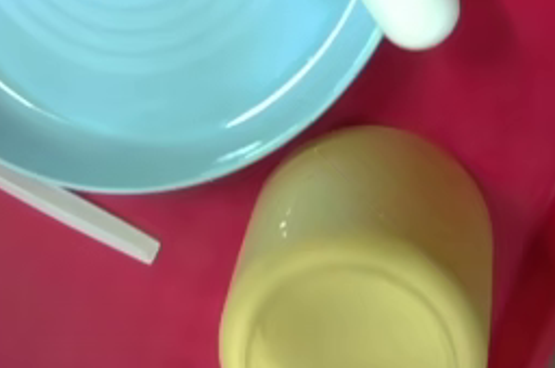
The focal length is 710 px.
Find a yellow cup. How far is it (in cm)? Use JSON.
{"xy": [360, 295], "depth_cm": 14.3}
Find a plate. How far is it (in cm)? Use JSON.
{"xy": [113, 16], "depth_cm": 22.5}
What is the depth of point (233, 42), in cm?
22.0
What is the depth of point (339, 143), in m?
0.20
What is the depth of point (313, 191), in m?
0.17
